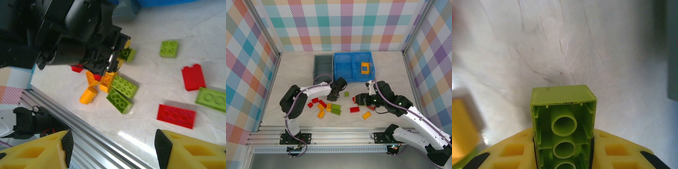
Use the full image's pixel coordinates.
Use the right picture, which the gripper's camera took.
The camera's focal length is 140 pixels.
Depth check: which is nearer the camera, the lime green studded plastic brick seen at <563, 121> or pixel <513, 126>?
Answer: The lime green studded plastic brick seen at <563, 121>.
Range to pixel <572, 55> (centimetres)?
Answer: 9.9 cm.
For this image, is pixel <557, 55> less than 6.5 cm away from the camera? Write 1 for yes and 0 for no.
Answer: 0
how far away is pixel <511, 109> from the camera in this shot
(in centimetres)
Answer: 9.8 cm.
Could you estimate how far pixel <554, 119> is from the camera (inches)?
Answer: 2.8 in.
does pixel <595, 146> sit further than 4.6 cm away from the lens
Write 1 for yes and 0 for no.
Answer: 1
